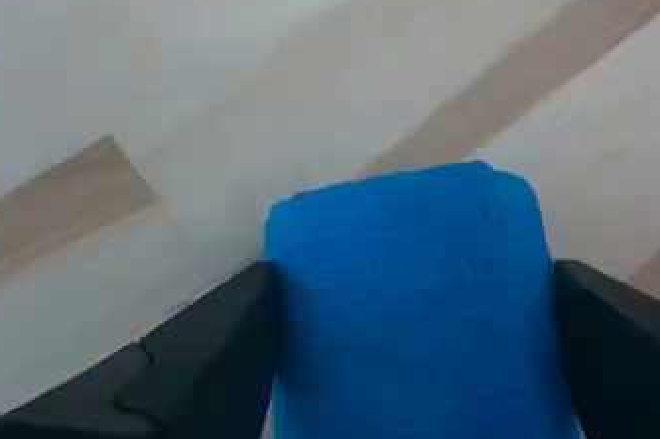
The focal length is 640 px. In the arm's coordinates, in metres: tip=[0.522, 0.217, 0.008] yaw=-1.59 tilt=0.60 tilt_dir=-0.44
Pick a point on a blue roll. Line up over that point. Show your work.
Blue roll: pixel (426, 428)
Spot straight below the gripper: (414, 282)
Error right in the picture: about -0.004 m
Error up in the picture: about -0.021 m
Picture right, in the arm's axes = (cos(yaw), sin(yaw)) = (cos(-1.59), sin(-1.59)) = (-0.019, -1.000)
Picture up, in the arm's axes = (-sin(yaw), cos(yaw)) = (1.000, -0.019)
Move = error right * picture right + error up * picture up = -0.004 * (-0.019, -1.000) + (-0.021) * (1.000, -0.019) = (-0.021, 0.004) m
New position = tip + move = (0.522, 0.217) + (-0.021, 0.004) = (0.501, 0.221) m
Distance to move = sqrt((-0.021)^2 + 0.004^2) = 0.021 m
Lined up before moving (within 0.02 m)? 0.021 >= 0.02, so no
